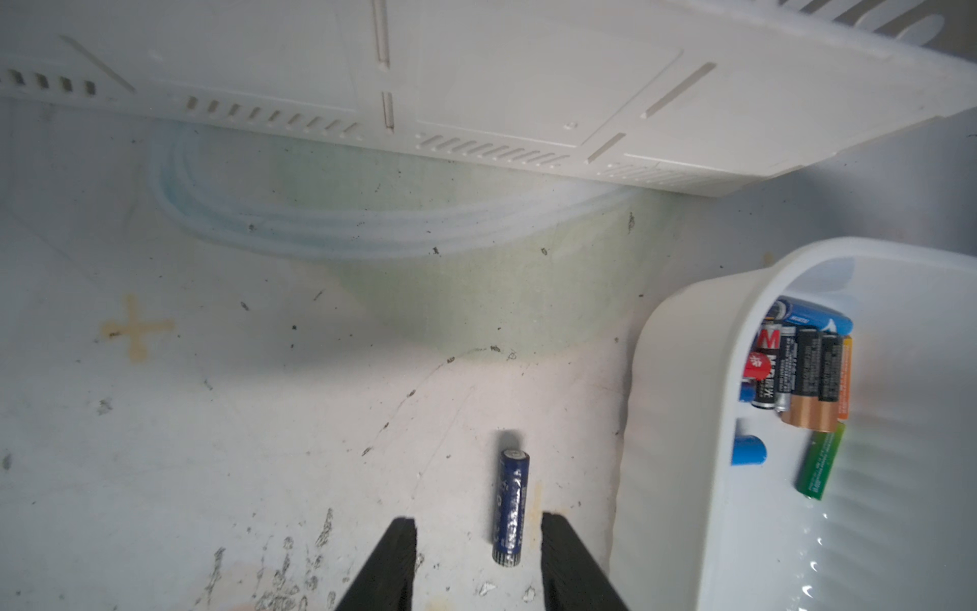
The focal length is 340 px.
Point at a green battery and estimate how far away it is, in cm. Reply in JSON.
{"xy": [812, 478], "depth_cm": 18.9}
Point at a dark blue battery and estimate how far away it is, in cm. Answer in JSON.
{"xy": [513, 459], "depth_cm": 15.3}
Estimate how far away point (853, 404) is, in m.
0.195
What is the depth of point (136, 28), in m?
0.081
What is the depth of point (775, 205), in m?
0.180
